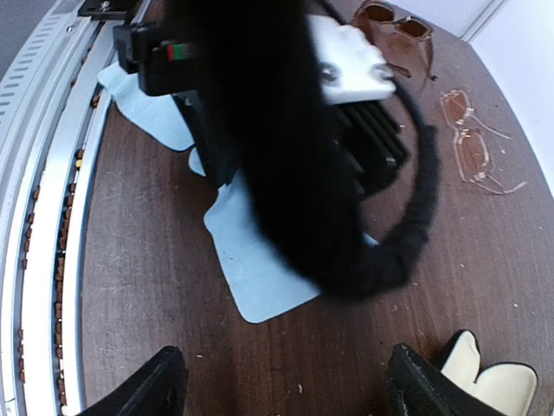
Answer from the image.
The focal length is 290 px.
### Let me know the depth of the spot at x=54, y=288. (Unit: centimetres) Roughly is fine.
14 cm

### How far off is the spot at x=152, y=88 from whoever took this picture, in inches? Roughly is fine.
4 in

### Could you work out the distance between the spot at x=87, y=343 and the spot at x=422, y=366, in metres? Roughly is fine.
0.17 m

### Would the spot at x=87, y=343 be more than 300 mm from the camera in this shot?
no

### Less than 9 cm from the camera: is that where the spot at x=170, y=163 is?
no

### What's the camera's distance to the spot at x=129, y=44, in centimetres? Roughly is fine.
9 cm

